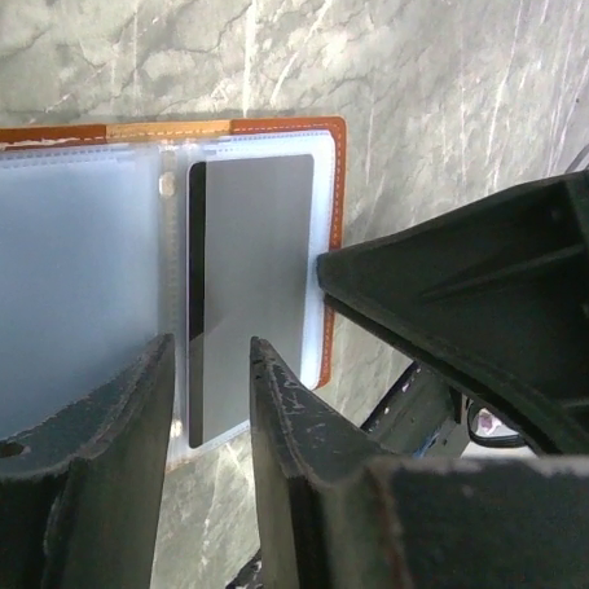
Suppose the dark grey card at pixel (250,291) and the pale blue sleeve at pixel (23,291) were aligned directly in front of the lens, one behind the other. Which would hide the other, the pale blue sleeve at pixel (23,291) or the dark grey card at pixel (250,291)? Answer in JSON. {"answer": "the pale blue sleeve"}
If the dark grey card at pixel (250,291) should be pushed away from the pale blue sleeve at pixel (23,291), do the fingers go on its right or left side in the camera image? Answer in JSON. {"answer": "left"}
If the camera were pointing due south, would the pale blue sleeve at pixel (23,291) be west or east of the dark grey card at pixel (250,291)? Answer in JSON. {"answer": "east"}
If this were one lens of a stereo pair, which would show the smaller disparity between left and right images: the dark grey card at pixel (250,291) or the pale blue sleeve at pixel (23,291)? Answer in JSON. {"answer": "the dark grey card"}
